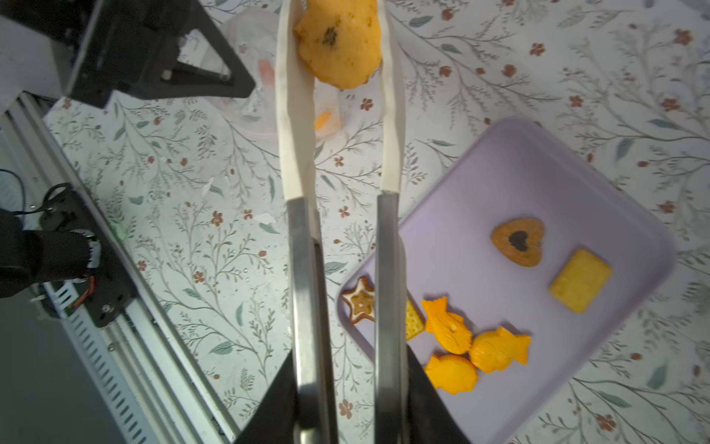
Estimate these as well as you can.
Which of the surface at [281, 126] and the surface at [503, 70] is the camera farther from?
The surface at [503, 70]
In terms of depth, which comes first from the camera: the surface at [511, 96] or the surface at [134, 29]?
The surface at [134, 29]
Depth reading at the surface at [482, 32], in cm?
About 31.6 cm
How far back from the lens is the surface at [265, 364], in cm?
About 31.2 cm
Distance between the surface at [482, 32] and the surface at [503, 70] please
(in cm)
About 5.6 cm
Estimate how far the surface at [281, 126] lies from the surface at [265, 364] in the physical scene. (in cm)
About 31.5 cm
